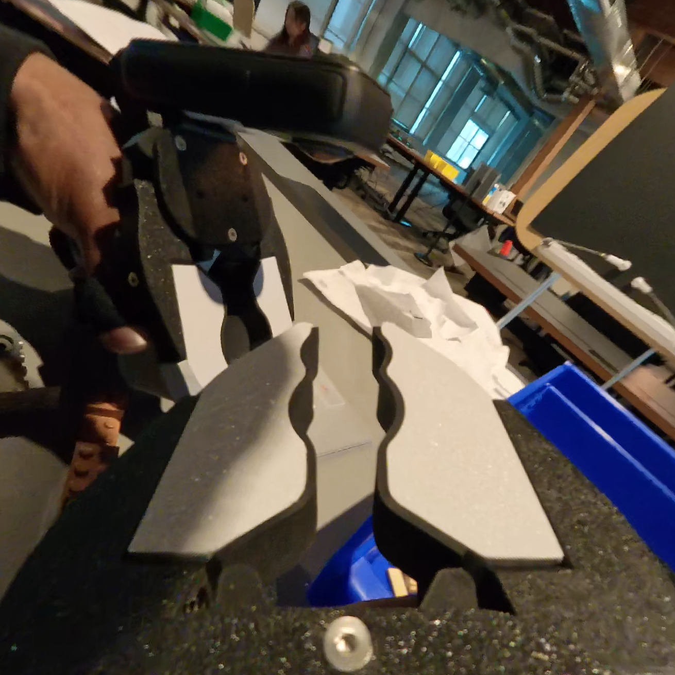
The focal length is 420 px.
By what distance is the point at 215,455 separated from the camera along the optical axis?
7.9 centimetres

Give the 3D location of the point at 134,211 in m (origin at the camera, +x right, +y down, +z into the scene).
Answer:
(-0.080, -0.049, 0.168)

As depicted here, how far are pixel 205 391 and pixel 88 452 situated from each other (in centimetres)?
10.5

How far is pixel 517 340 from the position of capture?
11.154ft

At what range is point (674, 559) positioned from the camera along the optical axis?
1.021 feet

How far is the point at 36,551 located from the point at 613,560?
0.09 meters

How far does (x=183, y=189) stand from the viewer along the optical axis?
17.9 centimetres

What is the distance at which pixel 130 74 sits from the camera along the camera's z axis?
178 mm

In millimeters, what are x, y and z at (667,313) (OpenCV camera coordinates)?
(349, -24, 435)

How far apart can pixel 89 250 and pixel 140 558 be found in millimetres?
157

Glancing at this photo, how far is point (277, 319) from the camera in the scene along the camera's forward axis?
0.771ft

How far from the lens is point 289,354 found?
10.8 centimetres

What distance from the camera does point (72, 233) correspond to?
0.19 meters

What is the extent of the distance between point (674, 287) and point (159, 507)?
553mm

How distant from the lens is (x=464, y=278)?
498.3cm

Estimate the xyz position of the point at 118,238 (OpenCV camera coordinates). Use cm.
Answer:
(-8.7, -3.9, 17.0)
